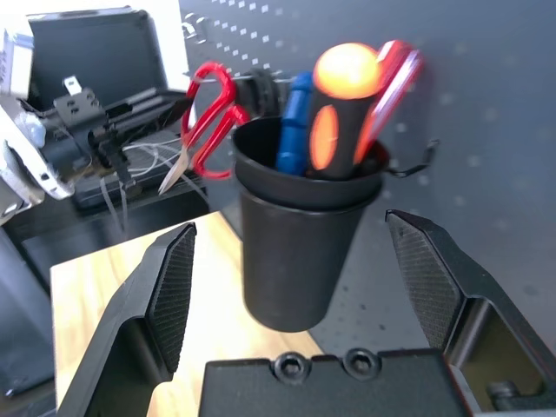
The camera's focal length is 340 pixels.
The surface at (127, 124) or the surface at (72, 201): which one is farther away from the camera? Reply in plain English.
The farther one is the surface at (72, 201).
How far is the surface at (99, 299) from where the picture was taken? Reply in plain English.
Somewhere near 45.7 centimetres.
whether the surface at (89, 187) is farther from the viewer than the surface at (136, 112)
(yes/no)
yes
Along the viewing direction, how far away is the surface at (126, 209)? Reply in plain English.
It's 79.0 centimetres away.
Where along the depth axis is the surface at (175, 387), counting from the camera? Reply in plain English.
Close to 36.7 centimetres.
how far between the surface at (136, 112) and the surface at (89, 187)
Reply in plain English.
Looks like 56.3 centimetres.
